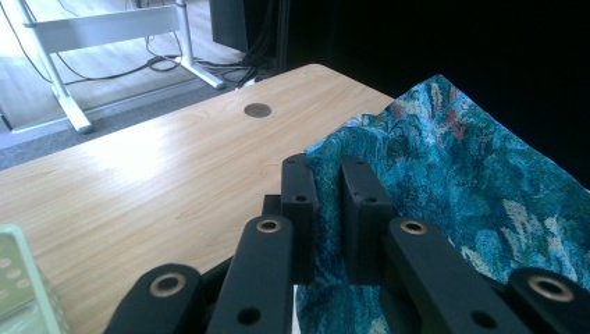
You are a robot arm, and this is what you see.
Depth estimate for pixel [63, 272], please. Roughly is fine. 293 mm
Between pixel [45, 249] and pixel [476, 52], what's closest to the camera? pixel [45, 249]
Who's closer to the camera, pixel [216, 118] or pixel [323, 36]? pixel [216, 118]
